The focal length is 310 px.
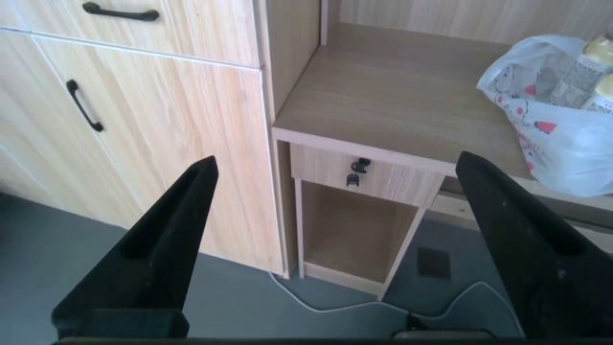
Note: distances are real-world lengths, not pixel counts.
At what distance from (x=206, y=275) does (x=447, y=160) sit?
35.10 inches

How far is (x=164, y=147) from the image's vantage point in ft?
2.164

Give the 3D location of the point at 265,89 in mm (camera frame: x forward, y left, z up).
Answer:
(499, 68, 145)

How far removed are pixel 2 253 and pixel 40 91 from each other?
0.890 metres

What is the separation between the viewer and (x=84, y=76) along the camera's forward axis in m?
0.567

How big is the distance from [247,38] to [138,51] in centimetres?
19.8

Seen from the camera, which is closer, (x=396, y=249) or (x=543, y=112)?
(x=543, y=112)

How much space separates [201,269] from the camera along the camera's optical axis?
3.573 feet

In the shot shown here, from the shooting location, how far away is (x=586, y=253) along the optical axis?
7.9 centimetres

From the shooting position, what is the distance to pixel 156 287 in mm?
82

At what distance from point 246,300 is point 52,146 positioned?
70.4 centimetres

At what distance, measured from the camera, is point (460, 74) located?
663 mm

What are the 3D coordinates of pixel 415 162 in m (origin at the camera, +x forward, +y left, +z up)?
(0.510, -0.174, 0.029)

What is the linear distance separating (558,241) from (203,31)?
18.66 inches

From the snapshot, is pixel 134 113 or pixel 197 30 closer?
pixel 197 30

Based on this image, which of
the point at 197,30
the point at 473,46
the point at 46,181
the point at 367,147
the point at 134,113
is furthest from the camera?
the point at 46,181

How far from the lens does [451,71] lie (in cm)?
66.8

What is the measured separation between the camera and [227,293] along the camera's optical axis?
104.1cm

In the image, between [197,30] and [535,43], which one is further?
[535,43]

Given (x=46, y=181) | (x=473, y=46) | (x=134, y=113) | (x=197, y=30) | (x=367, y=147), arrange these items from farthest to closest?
(x=46, y=181)
(x=473, y=46)
(x=134, y=113)
(x=367, y=147)
(x=197, y=30)

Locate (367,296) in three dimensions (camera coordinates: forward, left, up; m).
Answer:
(1.034, -0.194, -0.384)

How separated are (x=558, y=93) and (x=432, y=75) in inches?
8.71

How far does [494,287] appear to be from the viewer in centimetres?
104.5
